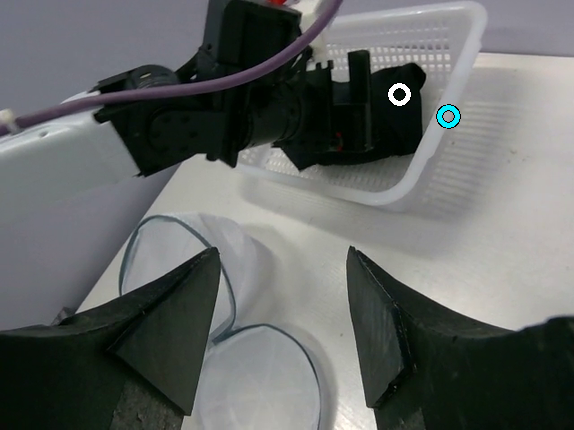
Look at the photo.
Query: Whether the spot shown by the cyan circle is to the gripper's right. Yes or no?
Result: Yes.
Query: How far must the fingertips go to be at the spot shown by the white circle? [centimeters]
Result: About 35.7 cm.
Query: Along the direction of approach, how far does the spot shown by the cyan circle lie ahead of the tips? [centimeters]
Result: About 21.0 cm.
